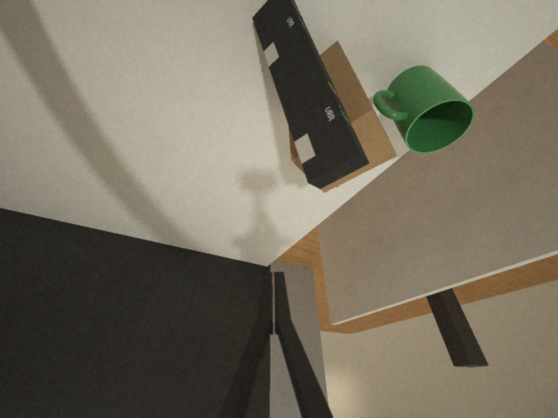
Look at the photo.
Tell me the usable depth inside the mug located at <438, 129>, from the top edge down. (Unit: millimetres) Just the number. 88
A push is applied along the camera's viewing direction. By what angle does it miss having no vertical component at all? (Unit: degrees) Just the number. 38
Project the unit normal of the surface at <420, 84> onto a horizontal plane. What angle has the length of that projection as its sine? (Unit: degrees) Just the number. 89
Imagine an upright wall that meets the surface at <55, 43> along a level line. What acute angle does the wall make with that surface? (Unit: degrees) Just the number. 90
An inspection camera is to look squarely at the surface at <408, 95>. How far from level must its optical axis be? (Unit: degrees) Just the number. 1
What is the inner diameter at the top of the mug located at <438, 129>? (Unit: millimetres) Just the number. 69
